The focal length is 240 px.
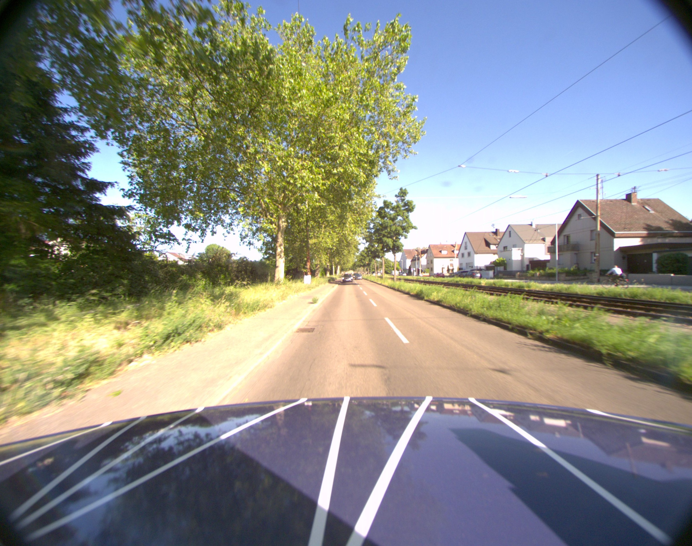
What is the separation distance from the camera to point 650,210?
30952 mm

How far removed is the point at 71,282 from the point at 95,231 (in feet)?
6.58

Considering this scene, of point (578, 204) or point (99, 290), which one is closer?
point (99, 290)

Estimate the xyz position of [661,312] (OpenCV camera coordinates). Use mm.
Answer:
(13047, 1527, 10080)

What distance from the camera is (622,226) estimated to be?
28935mm

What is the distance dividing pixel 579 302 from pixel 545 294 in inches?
154

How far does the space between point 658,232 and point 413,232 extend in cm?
2833

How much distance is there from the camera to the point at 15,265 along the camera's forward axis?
7.26 m

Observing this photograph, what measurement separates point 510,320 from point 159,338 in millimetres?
8025

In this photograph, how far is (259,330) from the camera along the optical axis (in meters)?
7.01

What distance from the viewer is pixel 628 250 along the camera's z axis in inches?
1061

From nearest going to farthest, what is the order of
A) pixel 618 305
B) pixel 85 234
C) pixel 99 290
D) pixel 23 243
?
pixel 23 243
pixel 85 234
pixel 99 290
pixel 618 305

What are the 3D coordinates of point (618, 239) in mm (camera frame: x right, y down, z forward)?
(30966, -4174, 27716)

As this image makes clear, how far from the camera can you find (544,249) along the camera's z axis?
42.0 meters

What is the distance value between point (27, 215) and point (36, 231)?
21.0 inches

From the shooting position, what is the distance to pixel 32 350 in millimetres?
4428

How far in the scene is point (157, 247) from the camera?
70.9ft

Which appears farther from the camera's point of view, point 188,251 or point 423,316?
point 188,251

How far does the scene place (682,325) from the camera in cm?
774

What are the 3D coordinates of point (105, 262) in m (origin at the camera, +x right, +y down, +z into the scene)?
(-9.87, -0.54, 9.89)

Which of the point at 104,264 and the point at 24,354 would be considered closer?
the point at 24,354

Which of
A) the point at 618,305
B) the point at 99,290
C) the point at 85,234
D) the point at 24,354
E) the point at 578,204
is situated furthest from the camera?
the point at 578,204

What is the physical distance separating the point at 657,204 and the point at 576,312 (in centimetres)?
3962
